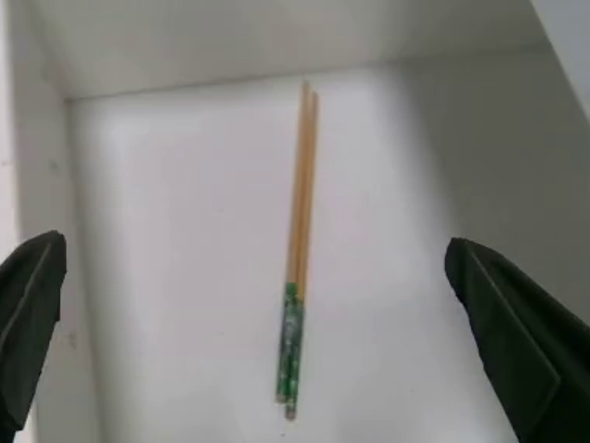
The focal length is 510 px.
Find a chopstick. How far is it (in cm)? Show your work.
Location: (294, 297)
Endpoints: (285, 414), (310, 87)
Span in pixels = sqrt((310 - 285)**2 + (414 - 87)**2) = 328 px
Real span ~ 25.2 cm
Depth = focal length * real span / span in pixels = 510 * 25.2 / 328 = 39.2 cm
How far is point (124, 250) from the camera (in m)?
0.357
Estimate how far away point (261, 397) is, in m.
0.335
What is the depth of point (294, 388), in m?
0.335
